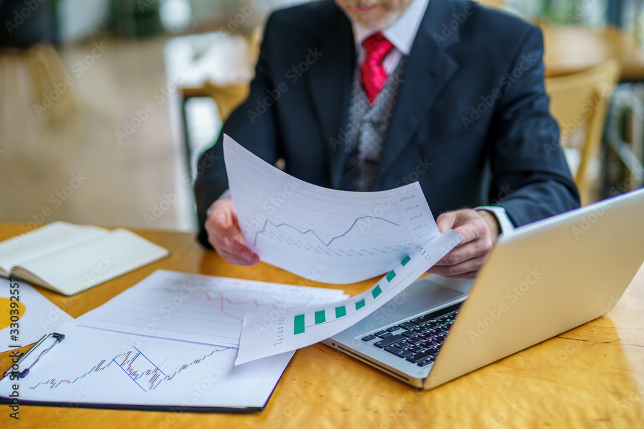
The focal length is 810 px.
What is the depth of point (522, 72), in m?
1.090
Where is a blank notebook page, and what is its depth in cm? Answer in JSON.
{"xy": [95, 261], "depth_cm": 97.1}
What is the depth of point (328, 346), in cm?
74.0
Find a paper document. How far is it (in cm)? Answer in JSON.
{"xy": [198, 306], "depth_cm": 82.8}
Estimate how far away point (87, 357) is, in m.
0.734
